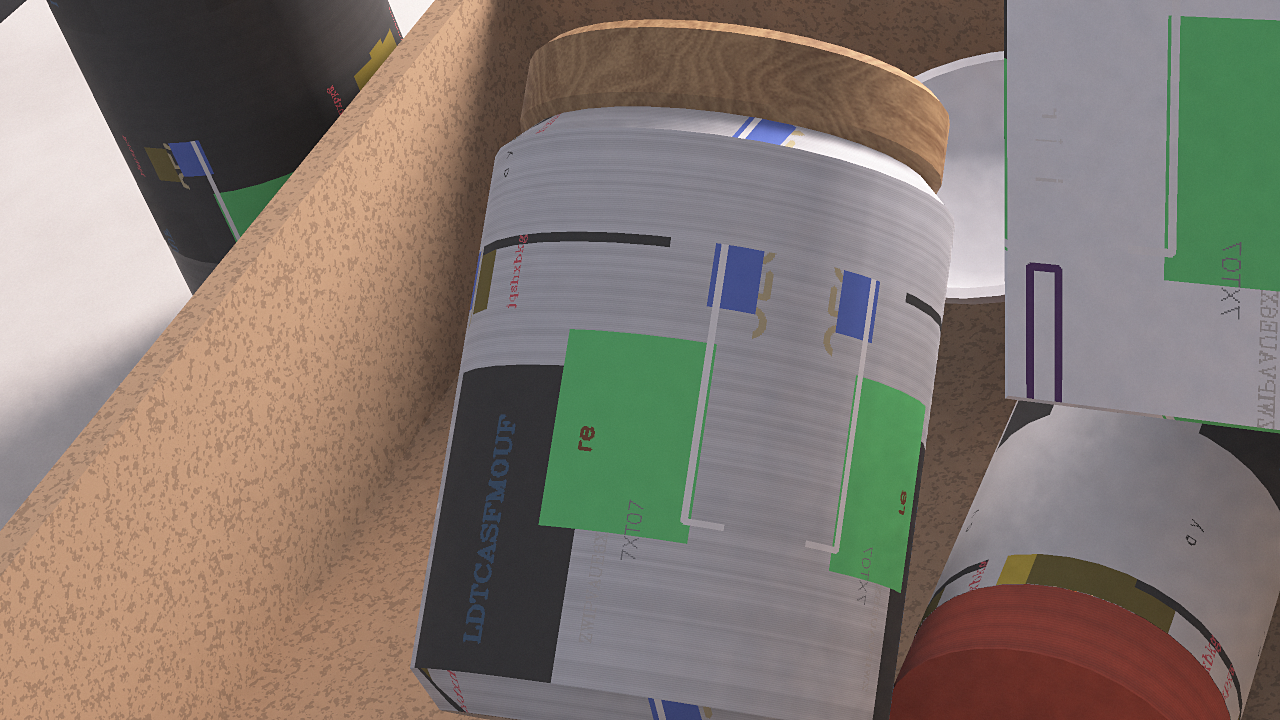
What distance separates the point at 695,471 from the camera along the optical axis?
0.381 metres

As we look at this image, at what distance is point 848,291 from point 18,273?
0.394 metres

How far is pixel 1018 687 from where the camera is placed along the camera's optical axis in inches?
15.86

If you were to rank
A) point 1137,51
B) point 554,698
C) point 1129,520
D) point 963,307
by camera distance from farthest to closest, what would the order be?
1. point 963,307
2. point 1129,520
3. point 554,698
4. point 1137,51

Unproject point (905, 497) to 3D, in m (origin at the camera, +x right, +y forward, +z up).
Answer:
(0.044, 0.404, -0.023)

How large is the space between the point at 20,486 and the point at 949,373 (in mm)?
244

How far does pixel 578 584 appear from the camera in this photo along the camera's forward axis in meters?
0.380

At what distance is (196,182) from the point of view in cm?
59.4

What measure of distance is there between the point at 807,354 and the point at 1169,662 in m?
0.079

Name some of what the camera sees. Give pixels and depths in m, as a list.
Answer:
- jar [692,385]: 0.383 m

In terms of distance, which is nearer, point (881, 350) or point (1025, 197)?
point (1025, 197)

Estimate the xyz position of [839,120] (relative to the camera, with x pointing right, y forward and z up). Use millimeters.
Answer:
(32, 397, 39)

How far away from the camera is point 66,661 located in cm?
48.6

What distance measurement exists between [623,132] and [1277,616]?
6.51 inches

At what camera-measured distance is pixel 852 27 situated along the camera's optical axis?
0.594m

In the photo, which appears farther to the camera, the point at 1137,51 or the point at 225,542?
the point at 225,542

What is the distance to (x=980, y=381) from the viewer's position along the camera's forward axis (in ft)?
1.792

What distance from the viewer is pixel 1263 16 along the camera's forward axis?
34.2 centimetres
